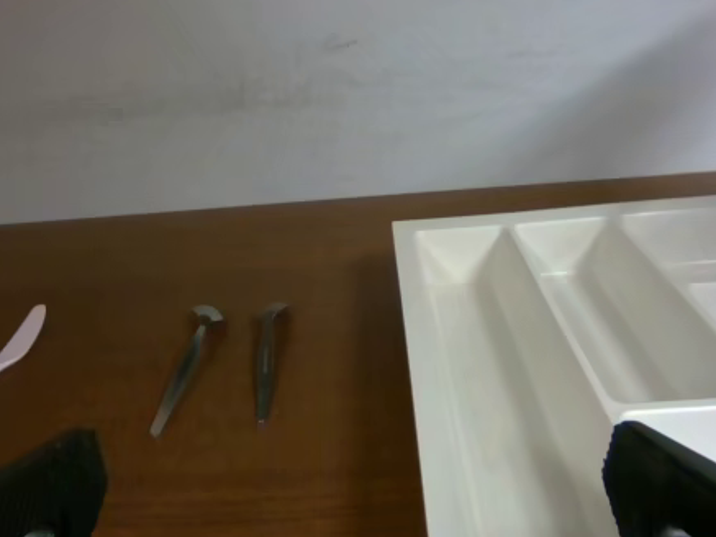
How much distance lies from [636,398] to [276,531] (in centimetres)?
23.1

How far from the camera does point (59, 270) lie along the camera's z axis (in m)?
0.537

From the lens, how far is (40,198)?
0.643m

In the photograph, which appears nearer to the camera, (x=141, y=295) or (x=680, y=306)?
(x=680, y=306)

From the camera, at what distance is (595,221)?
0.426 metres

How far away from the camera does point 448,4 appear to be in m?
0.535

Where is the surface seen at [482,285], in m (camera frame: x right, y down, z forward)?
(0.103, 0.014, 0.442)

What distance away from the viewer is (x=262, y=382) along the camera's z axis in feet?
1.196

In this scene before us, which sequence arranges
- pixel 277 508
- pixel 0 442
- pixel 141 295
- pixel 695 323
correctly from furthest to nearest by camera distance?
pixel 141 295
pixel 0 442
pixel 695 323
pixel 277 508

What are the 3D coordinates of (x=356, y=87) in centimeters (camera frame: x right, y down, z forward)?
(-0.2, -19.7, 57.7)

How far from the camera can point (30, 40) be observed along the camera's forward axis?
1.844 ft

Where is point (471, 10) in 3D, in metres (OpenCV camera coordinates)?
(0.115, -0.263, 0.538)

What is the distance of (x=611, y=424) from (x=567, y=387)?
0.049 meters

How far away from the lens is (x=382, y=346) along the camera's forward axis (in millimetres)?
392

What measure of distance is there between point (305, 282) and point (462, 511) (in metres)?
0.289

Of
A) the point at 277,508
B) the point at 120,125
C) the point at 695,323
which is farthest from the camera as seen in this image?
the point at 120,125

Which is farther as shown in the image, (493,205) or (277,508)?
(493,205)

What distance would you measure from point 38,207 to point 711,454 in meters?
0.707

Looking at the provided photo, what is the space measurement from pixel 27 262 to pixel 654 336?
59.1 centimetres

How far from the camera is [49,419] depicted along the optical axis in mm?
352

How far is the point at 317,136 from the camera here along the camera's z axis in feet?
1.980

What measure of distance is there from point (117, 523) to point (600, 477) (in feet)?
0.820

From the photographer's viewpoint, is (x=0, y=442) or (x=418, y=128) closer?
(x=0, y=442)
